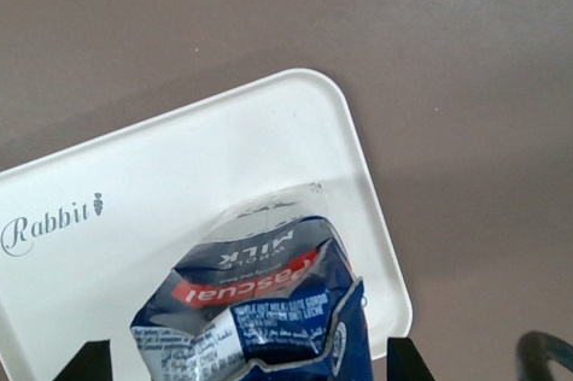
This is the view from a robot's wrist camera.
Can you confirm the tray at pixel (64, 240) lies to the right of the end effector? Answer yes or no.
No

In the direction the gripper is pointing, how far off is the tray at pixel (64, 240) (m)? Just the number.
0.178

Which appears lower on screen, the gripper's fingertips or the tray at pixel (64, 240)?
The gripper's fingertips

